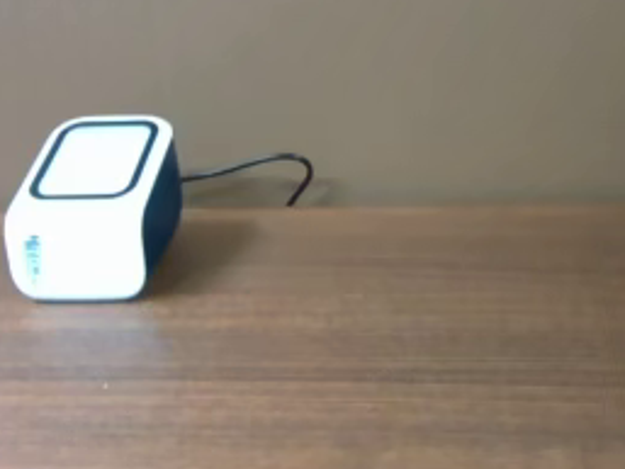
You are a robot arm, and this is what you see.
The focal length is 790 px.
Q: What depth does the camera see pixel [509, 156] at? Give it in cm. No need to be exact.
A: 61 centimeters.
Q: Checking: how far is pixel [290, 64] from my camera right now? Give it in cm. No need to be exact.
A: 61 centimeters.
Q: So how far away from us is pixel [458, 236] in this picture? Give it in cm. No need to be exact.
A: 57 centimeters.
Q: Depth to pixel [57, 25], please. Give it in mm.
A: 627 millimeters.
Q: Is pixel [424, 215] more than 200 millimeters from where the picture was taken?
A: Yes.
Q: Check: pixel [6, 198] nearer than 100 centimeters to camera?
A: Yes.
